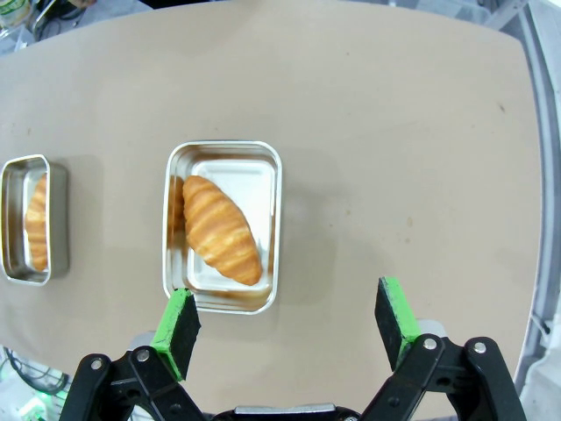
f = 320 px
The camera sees the surface at [118, 315] at a depth of 0.40 m.
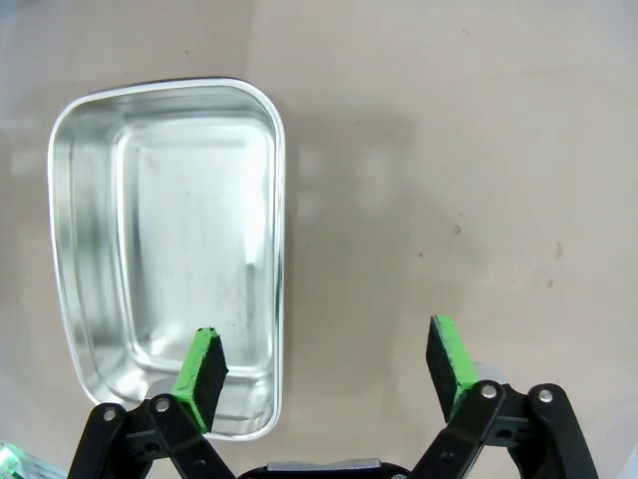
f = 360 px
The camera sees the surface at [544, 177] at a depth of 0.20 m.
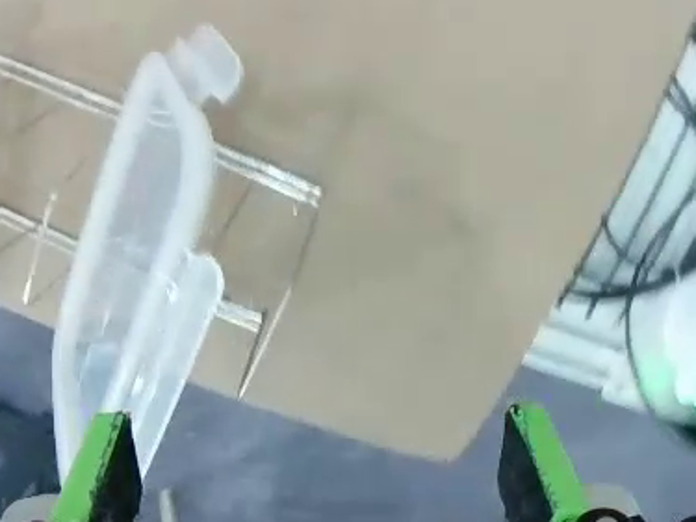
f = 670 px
The camera sees the surface at [659, 450] at a depth of 1.51 m.
